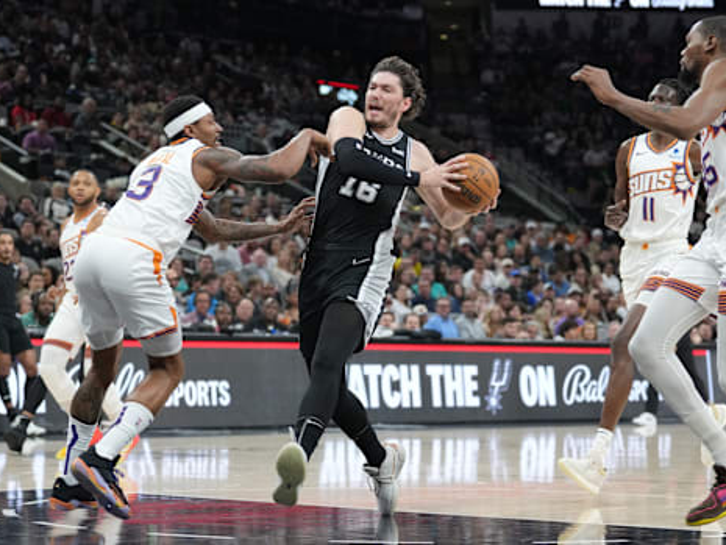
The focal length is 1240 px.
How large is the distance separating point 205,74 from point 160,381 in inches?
852

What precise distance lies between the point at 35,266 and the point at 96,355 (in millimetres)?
9592

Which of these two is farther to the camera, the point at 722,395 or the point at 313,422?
the point at 722,395

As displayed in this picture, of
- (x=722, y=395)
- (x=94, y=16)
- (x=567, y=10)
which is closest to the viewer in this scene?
(x=722, y=395)

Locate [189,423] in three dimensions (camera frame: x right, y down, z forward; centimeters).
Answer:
(-201, 176, 1441)

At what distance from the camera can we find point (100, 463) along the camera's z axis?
20.3ft

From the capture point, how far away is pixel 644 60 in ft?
109

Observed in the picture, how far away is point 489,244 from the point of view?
72.9ft

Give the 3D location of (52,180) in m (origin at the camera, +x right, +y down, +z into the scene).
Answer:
(-5.02, -1.49, 20.12)

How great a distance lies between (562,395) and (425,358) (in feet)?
7.97

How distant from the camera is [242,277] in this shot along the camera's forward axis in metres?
17.7

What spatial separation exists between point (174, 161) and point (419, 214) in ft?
57.0

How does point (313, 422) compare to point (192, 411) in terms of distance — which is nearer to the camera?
point (313, 422)

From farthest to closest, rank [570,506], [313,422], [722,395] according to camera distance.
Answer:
1. [722,395]
2. [570,506]
3. [313,422]

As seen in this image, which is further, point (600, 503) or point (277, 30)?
point (277, 30)

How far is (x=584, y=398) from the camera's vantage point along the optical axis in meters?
17.6

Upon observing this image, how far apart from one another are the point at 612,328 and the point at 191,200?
12973 millimetres

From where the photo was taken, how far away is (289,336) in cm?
1526

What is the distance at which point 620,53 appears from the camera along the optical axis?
110 ft

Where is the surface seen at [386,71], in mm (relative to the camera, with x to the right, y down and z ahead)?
(125, -1077, 6628)

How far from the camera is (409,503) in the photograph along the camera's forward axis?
24.1ft

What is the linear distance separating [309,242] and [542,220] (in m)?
22.9

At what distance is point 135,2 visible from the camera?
29486mm
